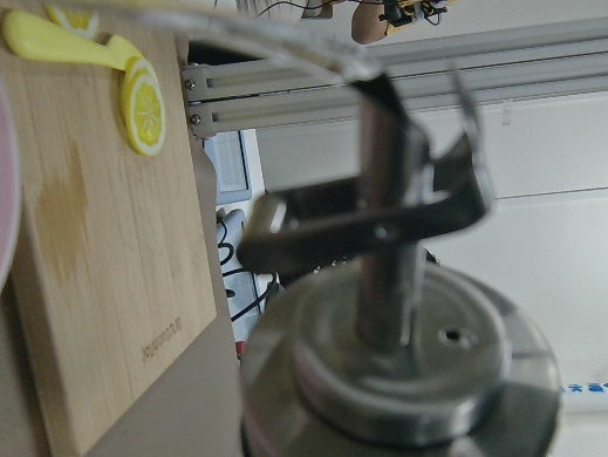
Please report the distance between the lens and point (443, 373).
Around 5.1in.
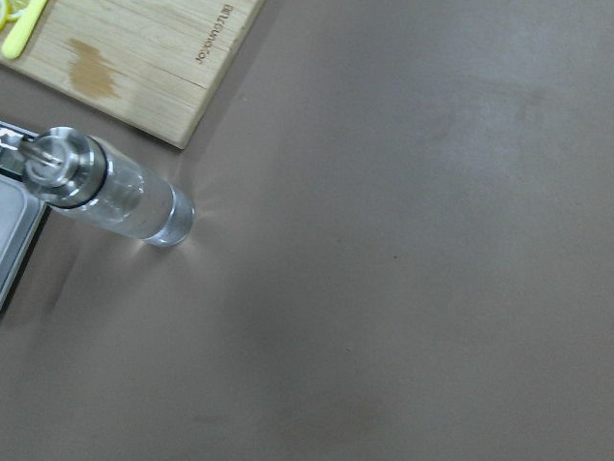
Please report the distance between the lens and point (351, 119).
Around 17.6in.
